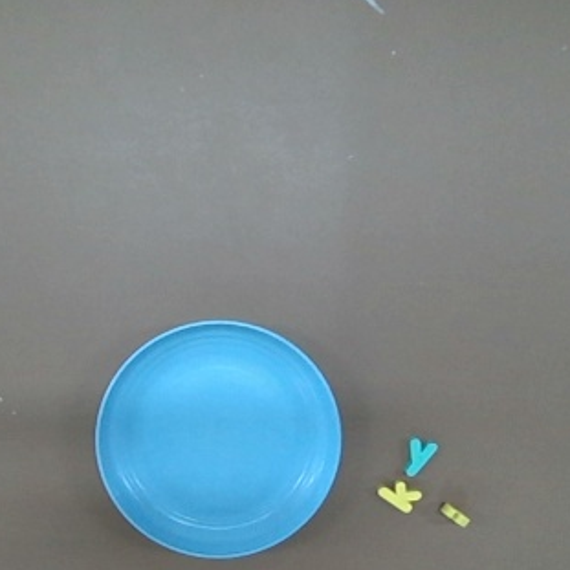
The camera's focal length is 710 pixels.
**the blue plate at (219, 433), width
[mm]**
197 mm

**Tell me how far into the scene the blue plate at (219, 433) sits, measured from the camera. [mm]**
591 mm

